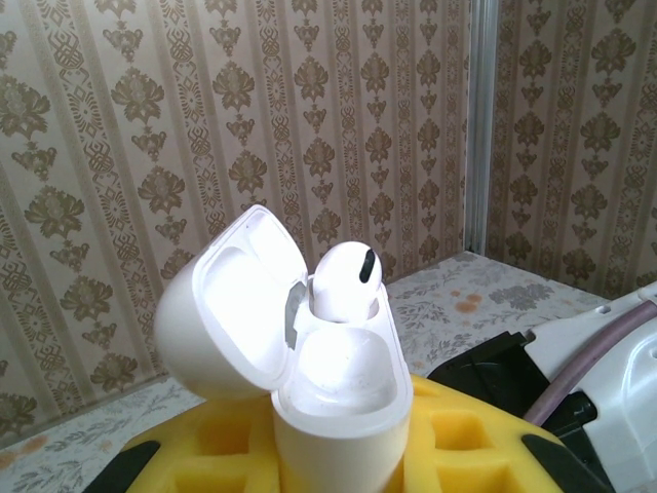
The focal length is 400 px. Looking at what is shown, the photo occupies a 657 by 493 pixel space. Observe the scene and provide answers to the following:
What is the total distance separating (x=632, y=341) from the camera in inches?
6.57

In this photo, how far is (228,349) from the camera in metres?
0.049

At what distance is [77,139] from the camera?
53.5 centimetres

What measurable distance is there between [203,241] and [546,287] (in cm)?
67.1

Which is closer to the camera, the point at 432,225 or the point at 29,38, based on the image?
the point at 29,38

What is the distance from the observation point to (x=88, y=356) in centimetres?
61.6

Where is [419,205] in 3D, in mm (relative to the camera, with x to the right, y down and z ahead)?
(201, -95, 923)

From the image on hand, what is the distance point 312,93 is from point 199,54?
19.9cm

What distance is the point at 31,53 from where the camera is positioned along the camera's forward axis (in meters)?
0.486

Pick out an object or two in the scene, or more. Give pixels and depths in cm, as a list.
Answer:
- charging case (334, 395): 6.0 cm

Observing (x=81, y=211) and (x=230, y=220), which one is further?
(x=230, y=220)

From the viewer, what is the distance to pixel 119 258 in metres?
0.604

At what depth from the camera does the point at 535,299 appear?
0.770 meters

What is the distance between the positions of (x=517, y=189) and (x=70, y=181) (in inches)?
34.12

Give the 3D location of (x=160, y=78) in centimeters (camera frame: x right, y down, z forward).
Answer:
(-24.6, -24.2, 56.9)

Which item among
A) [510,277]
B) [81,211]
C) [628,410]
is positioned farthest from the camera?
[510,277]

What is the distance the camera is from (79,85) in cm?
52.0

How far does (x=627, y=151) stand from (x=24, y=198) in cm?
95.8
